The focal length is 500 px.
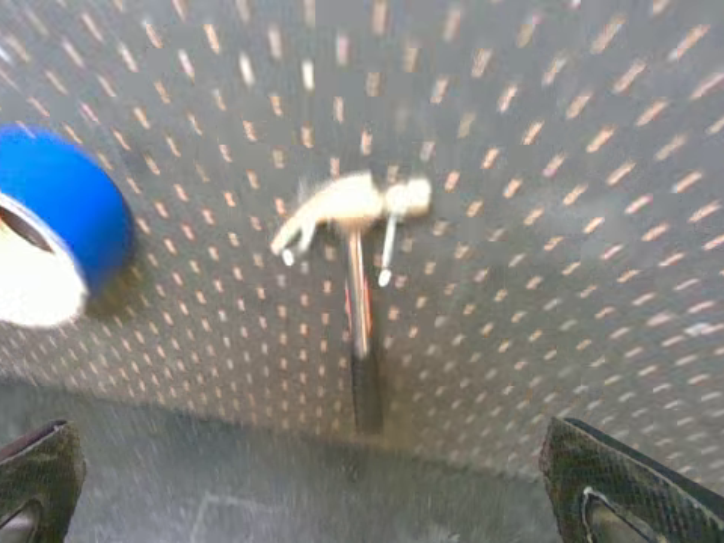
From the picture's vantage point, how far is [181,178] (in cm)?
24.3

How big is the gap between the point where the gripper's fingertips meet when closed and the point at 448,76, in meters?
0.149

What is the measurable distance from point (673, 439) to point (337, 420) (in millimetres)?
220

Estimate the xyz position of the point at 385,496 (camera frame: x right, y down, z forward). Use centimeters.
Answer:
(1.7, 17.0, 37.3)

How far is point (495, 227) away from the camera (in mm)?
238

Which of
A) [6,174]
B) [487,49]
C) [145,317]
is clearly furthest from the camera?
[145,317]

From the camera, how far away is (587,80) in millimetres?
190

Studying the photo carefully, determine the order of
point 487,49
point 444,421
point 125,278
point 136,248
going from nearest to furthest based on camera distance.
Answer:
point 487,49 < point 136,248 < point 125,278 < point 444,421

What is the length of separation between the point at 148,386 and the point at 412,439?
21.4 centimetres

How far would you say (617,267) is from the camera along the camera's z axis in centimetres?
24.5

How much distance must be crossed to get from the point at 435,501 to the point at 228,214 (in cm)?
26.6

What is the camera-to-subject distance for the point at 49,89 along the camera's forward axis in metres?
0.218

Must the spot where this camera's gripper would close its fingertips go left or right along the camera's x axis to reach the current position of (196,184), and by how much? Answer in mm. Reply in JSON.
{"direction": "left", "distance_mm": 74}

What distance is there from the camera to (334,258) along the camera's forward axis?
0.870 feet

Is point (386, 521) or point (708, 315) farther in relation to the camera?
point (386, 521)

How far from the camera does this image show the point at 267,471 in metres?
0.378

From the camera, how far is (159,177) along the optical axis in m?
0.244

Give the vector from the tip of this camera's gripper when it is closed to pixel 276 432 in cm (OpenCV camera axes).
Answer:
(-6.0, 10.0, 29.8)

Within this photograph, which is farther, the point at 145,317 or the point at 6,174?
the point at 145,317

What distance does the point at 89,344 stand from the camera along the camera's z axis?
36.0 centimetres

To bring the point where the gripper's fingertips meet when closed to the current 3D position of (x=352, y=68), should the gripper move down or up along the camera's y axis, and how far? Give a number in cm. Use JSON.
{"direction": "up", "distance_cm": 11.2}

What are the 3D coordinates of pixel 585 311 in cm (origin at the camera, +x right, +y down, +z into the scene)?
(11.5, 2.1, 26.7)

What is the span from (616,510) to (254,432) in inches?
13.90

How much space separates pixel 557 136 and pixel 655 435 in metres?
0.228

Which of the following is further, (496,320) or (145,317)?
(145,317)

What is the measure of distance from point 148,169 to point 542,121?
18.3cm

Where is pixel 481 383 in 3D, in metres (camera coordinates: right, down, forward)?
(0.075, 0.071, 0.319)
